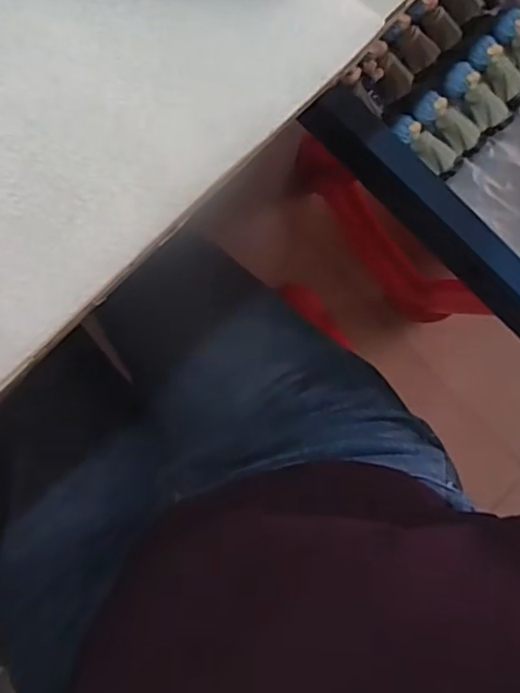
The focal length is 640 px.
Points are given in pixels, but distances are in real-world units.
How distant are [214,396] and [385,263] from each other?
516 mm

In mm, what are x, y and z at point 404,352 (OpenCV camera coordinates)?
(243, 3, 1077)

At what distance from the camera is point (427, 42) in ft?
1.420

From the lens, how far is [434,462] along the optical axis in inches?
18.87

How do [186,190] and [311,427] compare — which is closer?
[186,190]

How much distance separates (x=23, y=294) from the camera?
0.260m

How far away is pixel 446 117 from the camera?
44.9 centimetres

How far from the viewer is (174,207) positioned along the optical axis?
25.2cm

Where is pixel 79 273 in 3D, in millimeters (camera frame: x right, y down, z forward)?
(-70, -30, 258)

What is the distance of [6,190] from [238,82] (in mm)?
100

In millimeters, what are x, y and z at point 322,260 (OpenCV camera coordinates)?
(105, -147, 1055)

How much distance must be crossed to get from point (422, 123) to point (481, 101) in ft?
0.161

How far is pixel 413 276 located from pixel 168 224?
71.9cm

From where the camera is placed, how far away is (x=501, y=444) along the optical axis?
1.085m

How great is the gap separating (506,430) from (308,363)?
693 millimetres

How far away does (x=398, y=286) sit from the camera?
96.6 cm

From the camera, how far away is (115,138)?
0.815ft

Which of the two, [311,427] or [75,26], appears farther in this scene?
[311,427]

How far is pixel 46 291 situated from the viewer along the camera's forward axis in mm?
260

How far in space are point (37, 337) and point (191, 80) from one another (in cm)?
11.8
